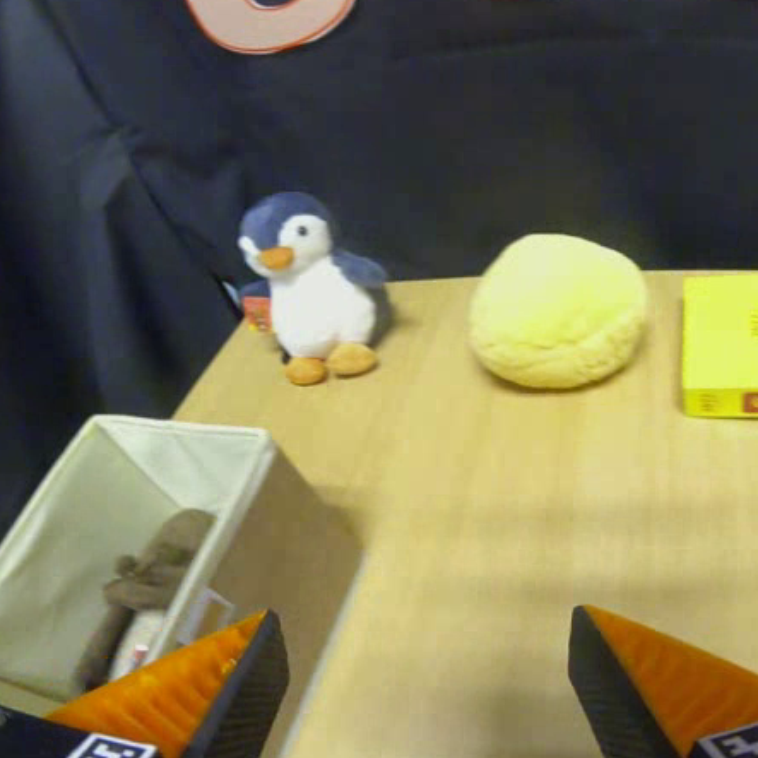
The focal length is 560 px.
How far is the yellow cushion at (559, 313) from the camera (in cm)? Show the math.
Actual span ~ 16.3 cm
Endpoints: (467, 313), (649, 313)
Span in pixels = 649 - 467 = 182 px
Depth = focal length * actual span / span in pixels = 560 * 16.3 / 182 = 50.2 cm
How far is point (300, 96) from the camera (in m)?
0.681
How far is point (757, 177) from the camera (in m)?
0.525
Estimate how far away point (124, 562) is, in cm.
41.1
